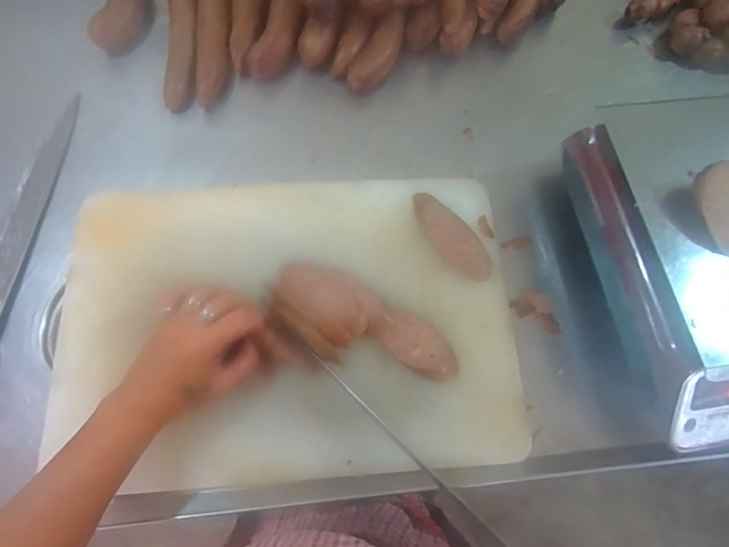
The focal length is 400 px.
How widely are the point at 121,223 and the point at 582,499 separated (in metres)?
1.253

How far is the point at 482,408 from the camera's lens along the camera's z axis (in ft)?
1.263

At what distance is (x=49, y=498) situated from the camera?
0.280 meters

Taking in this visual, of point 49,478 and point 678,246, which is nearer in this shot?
point 49,478

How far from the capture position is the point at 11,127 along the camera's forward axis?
47.7cm

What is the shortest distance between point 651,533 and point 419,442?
1.074m

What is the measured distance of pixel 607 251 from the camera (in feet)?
1.340

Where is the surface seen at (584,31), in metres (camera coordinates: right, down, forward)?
(0.321, -0.353, 0.587)

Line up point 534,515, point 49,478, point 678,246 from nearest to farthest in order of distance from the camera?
point 49,478 → point 678,246 → point 534,515

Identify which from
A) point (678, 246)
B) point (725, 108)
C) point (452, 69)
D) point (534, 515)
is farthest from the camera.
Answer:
point (534, 515)

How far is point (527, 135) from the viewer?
52.2 centimetres

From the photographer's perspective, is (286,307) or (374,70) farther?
(374,70)

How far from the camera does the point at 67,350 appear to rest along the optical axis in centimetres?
38.0

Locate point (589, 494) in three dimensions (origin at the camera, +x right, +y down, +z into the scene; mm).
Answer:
(598, 587, 1071)

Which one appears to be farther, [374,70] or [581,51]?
[581,51]

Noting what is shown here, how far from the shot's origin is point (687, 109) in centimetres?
41.7

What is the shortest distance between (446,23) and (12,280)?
0.574 meters

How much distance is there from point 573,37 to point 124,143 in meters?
0.626

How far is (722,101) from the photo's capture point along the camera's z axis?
0.417 meters

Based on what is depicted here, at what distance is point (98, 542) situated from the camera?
1033mm

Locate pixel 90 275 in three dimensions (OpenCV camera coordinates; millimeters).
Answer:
(-272, 2, 400)

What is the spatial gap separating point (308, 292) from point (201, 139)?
260 millimetres

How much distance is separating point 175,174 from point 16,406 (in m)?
0.286
